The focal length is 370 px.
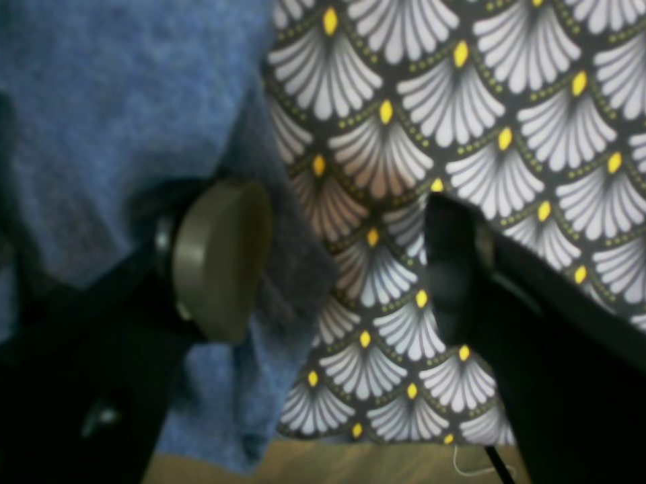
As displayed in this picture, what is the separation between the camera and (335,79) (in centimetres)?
10.8

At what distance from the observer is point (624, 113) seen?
11.1cm

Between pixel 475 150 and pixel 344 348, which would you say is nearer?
pixel 475 150

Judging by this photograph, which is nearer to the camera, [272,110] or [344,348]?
[272,110]

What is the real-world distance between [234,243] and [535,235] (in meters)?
0.102

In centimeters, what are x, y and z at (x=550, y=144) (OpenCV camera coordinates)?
(7.2, -3.1, 11.4)

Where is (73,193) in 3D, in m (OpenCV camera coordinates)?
(-0.066, -0.013, 0.099)

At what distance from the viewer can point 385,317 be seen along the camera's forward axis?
13.4 centimetres

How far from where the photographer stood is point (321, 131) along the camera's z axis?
11.2cm

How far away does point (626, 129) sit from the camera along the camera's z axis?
0.370 feet

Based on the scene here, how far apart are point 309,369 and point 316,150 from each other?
0.080 m

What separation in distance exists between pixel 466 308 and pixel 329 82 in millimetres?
74

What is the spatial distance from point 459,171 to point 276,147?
0.058m

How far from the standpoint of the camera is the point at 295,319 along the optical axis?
0.125 meters

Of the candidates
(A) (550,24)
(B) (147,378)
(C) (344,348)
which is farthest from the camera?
(C) (344,348)

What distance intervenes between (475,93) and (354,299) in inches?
3.05

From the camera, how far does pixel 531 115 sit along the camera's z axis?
111 mm

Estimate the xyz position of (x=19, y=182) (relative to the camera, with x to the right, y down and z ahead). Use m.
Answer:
(-0.077, -0.015, 0.096)

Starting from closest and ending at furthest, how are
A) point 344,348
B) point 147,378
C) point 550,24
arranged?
point 147,378, point 550,24, point 344,348

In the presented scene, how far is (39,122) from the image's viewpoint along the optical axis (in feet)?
0.294

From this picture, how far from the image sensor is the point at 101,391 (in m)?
0.067

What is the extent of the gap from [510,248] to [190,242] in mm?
66

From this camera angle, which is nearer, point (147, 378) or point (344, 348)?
point (147, 378)
